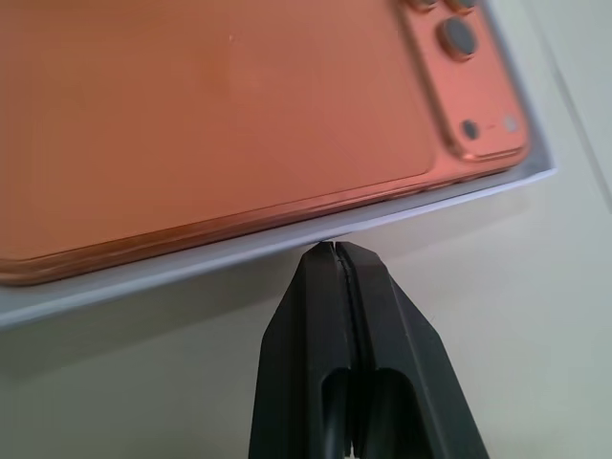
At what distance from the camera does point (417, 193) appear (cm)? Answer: 11.9 cm
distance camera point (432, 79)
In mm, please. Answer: 122 mm
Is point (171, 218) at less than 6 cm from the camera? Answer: no
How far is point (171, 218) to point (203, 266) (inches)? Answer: 0.5 in
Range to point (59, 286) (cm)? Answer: 7.1 cm
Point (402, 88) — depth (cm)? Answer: 11.9 cm
